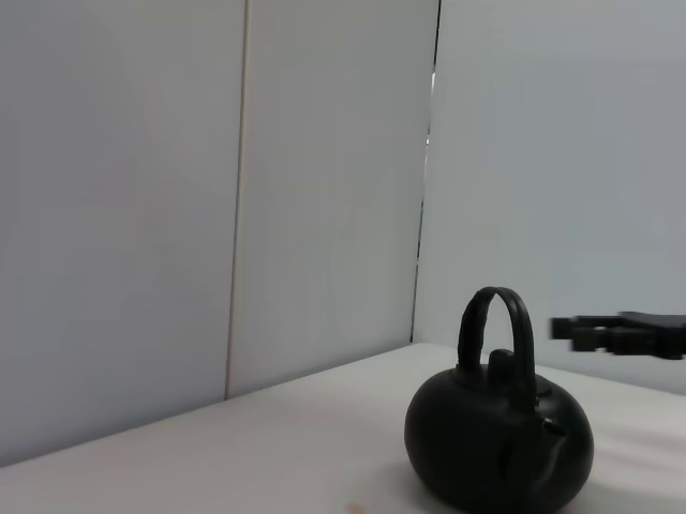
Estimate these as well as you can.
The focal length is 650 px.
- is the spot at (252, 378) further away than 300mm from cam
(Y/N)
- Y
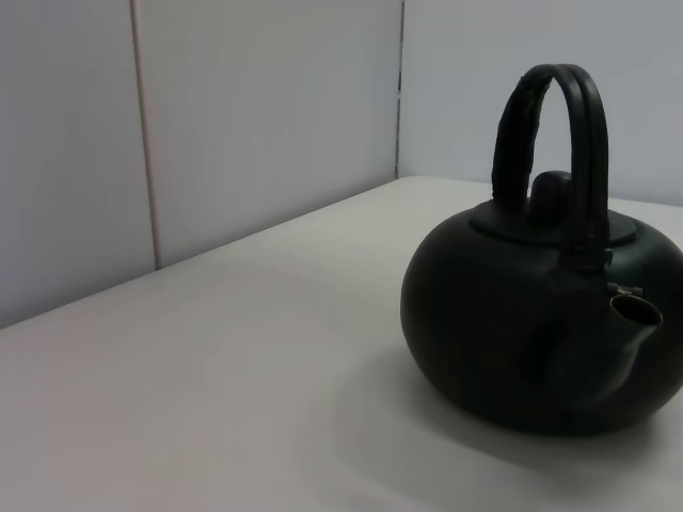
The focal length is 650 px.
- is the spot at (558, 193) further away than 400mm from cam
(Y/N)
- N
